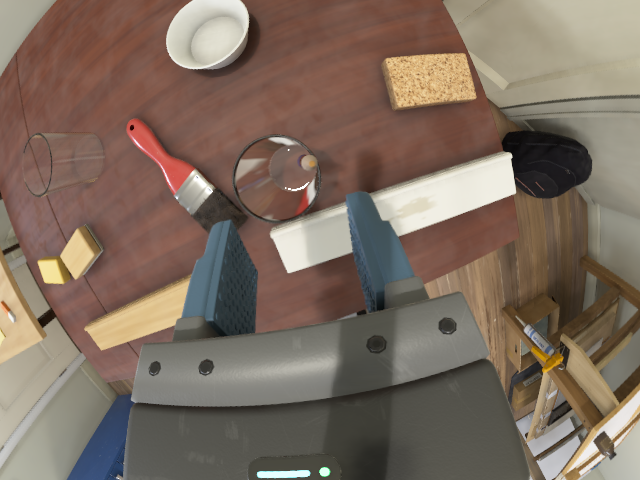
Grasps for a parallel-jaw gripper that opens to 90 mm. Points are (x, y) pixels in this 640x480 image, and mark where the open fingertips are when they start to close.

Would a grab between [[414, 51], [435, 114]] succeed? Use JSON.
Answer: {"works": true}

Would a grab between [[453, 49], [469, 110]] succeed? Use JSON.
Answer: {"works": false, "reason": "off_balance"}

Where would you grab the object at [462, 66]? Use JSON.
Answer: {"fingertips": [[418, 51], [434, 113]]}

